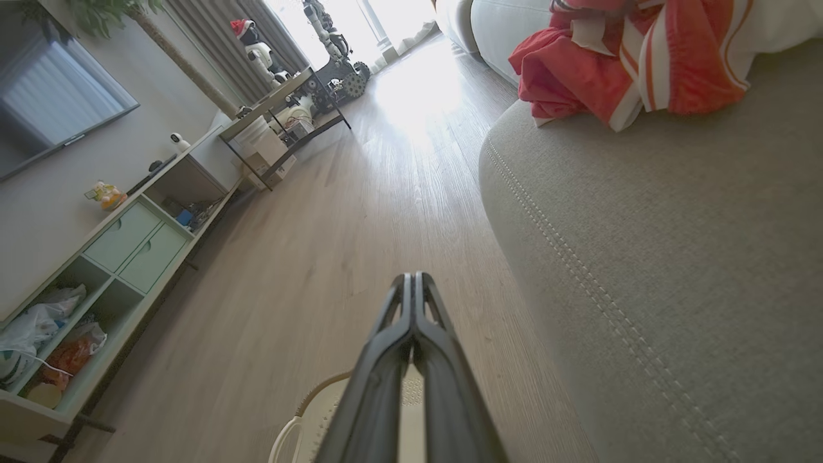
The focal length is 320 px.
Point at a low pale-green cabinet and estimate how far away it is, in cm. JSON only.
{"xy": [115, 256], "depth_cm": 138.5}
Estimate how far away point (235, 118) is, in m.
2.77
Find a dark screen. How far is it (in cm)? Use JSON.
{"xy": [51, 108], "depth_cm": 170.1}
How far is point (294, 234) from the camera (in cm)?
150.7
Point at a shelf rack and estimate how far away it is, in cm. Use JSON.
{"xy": [289, 129], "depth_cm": 275.9}
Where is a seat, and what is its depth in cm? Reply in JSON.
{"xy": [676, 256], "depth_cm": 18.3}
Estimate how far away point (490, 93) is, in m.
1.42
